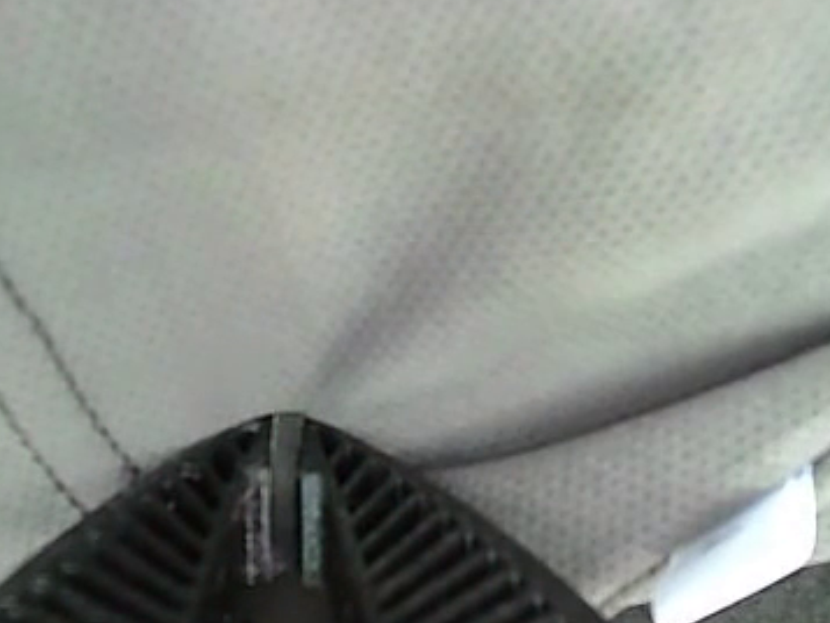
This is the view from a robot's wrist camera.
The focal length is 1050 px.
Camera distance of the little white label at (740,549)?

6.5 in

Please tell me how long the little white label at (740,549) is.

1.2 in

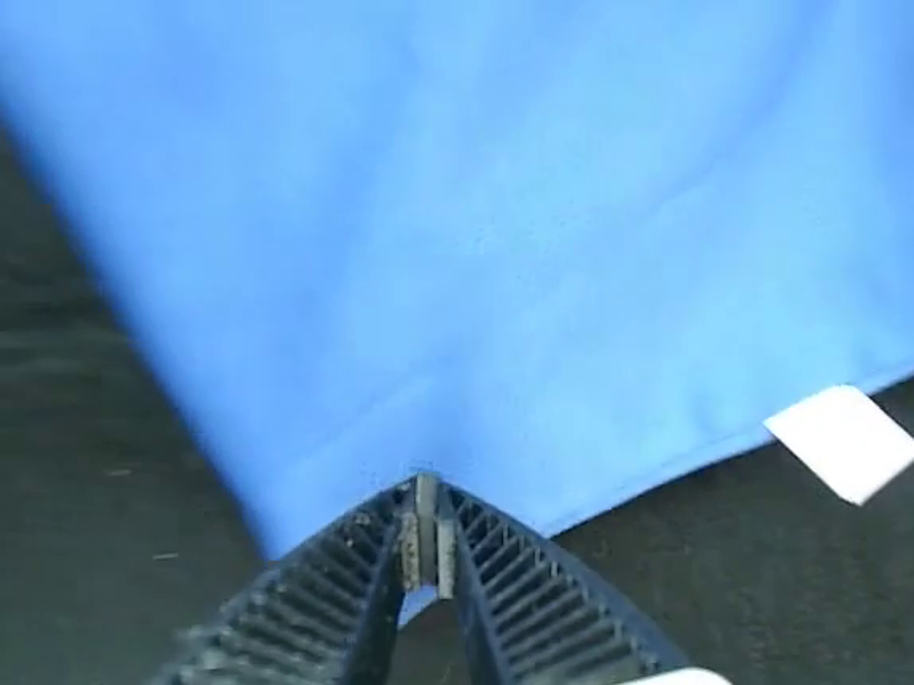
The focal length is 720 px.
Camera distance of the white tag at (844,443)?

5.4 in

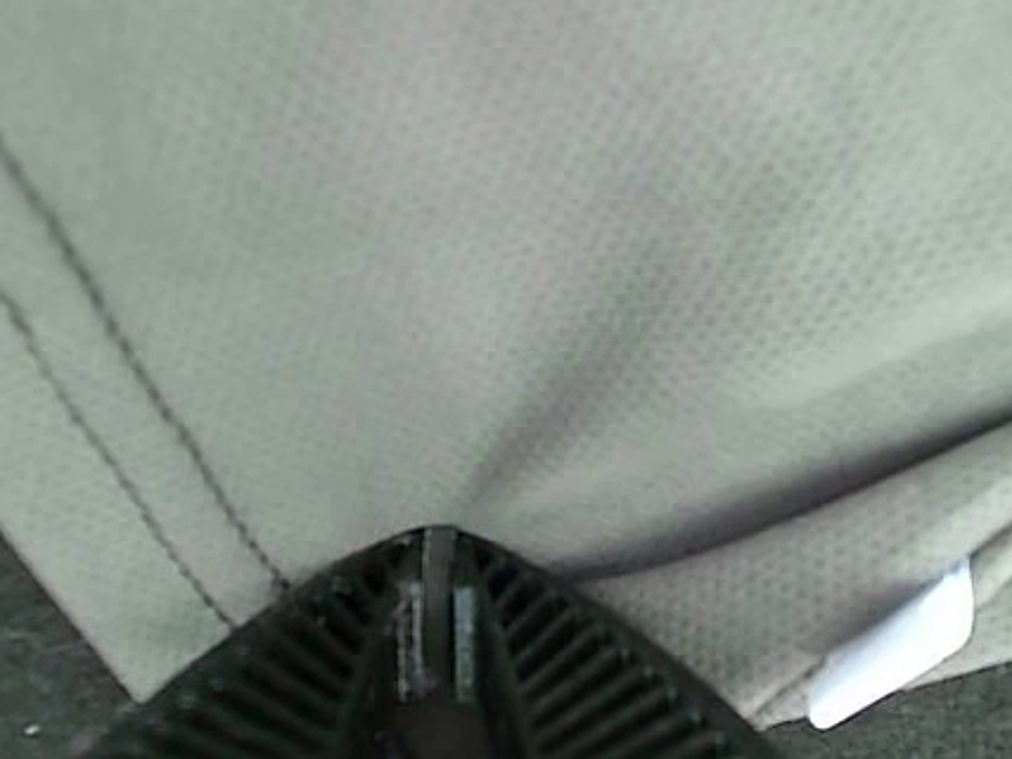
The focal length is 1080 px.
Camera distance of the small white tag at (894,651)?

6.1 in

